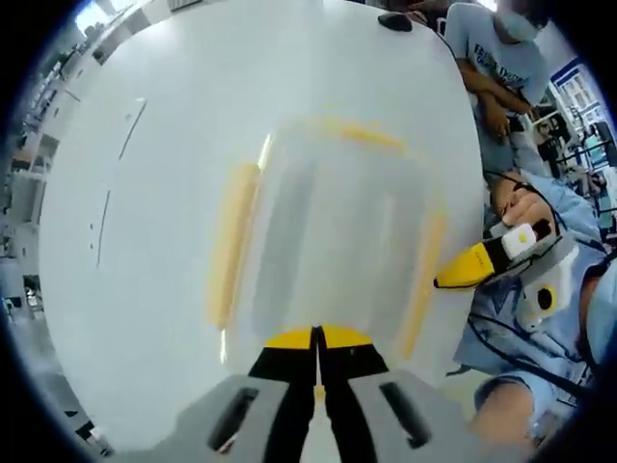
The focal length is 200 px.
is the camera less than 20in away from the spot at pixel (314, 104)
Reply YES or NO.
YES.
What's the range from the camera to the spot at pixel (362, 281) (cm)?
19.9cm.
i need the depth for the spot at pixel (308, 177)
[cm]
20.5cm.
